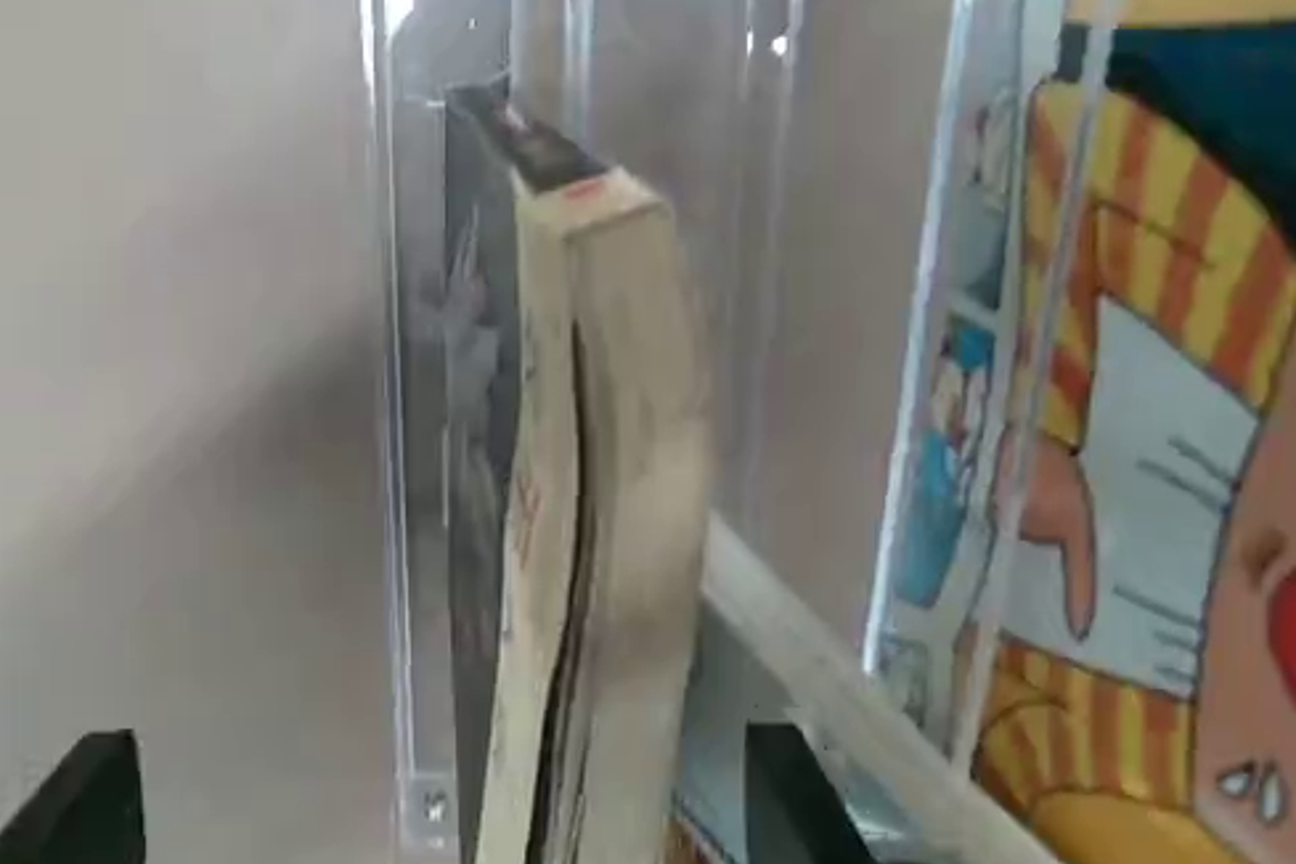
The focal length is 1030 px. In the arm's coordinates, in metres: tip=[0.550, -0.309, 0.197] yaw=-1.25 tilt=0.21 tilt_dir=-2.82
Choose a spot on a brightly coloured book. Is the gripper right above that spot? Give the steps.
Brightly coloured book: pixel (1170, 398)
Where the gripper would land: (470, 525)
Error right in the picture ≈ 0.085 m
Error up in the picture ≈ 0.060 m
Picture right, in the arm's axes = (cos(yaw), sin(yaw)) = (cos(-1.25), sin(-1.25)) = (0.315, -0.949)
Picture up, in the arm's axes = (-sin(yaw), cos(yaw)) = (0.949, 0.315)
Move = error right * picture right + error up * picture up = 0.085 * (0.315, -0.949) + 0.060 * (0.949, 0.315) = (0.084, -0.062) m
New position = tip + move = (0.550, -0.309) + (0.084, -0.062) = (0.634, -0.371) m
Length of the move = sqrt(0.084^2 + (-0.062)^2) = 0.104 m
Lined up (within 0.02 m)? 0.104 >= 0.02, so no
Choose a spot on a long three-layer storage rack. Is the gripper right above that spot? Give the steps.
Long three-layer storage rack: pixel (414, 263)
Where the gripper would land: (470, 525)
Error right in the picture ≈ -0.022 m
Error up in the picture ≈ 0.030 m
Picture right, in the arm's axes = (cos(yaw), sin(yaw)) = (cos(-1.25), sin(-1.25)) = (0.315, -0.949)
Picture up, in the arm's axes = (-sin(yaw), cos(yaw)) = (0.949, 0.315)
Move = error right * picture right + error up * picture up = -0.022 * (0.315, -0.949) + 0.030 * (0.949, 0.315) = (0.022, 0.030) m
New position = tip + move = (0.550, -0.309) + (0.022, 0.030) = (0.572, -0.279) m
Length of the move = sqrt(0.022^2 + 0.030^2) = 0.037 m
Lined up (within 0.02 m)? 0.037 >= 0.02, so no
